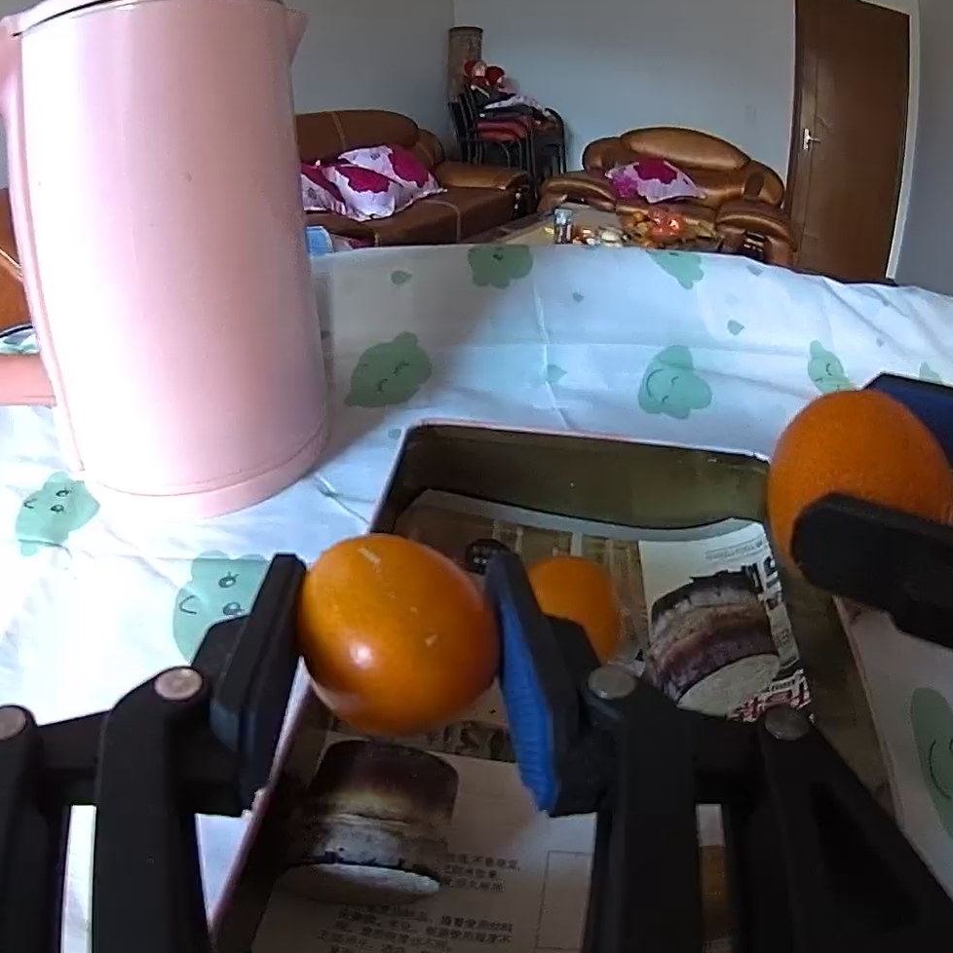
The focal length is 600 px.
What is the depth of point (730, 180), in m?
3.030
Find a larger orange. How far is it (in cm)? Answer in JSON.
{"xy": [399, 635], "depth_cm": 9.0}
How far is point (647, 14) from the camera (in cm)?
318.6
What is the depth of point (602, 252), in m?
0.390
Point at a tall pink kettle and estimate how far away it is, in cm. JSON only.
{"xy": [138, 94], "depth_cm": 17.3}
